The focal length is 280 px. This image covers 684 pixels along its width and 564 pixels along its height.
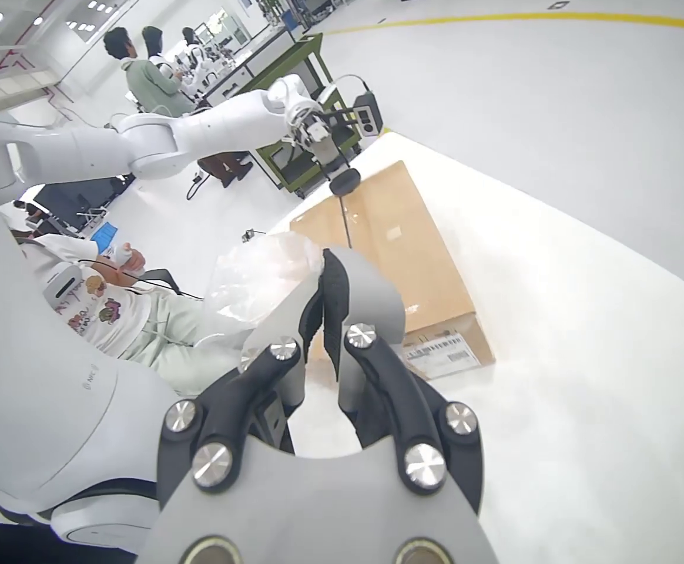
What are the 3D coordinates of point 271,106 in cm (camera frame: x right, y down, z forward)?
(-14.1, -33.9, 52.5)

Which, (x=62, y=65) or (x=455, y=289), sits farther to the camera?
(x=62, y=65)

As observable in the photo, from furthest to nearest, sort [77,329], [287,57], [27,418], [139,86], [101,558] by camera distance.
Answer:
[139,86] > [287,57] > [77,329] > [101,558] > [27,418]

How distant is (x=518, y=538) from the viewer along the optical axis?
0.966 ft

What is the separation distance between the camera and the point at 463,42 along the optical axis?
215.5cm

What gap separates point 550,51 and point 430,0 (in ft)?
7.758

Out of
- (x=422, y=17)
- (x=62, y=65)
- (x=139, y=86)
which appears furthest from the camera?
(x=62, y=65)

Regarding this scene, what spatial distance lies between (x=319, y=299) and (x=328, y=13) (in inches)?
269.72

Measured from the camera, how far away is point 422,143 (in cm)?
173.6

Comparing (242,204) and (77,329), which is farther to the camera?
(242,204)

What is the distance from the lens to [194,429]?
6.4 centimetres

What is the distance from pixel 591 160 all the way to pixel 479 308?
1.193m

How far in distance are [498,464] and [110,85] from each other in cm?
698.6

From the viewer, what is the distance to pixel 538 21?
5.920 feet

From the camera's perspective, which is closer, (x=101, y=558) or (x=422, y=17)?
(x=101, y=558)

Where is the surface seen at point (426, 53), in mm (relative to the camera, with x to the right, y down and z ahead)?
(731, -1994, 2360)

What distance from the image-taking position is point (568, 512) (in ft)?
0.939

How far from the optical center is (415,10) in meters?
3.068

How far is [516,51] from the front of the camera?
5.726ft

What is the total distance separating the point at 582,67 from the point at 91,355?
2301 mm

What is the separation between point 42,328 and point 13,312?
3.9 cm

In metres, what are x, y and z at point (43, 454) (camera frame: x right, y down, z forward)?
(-0.344, 0.201, 0.284)

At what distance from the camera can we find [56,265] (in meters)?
0.762
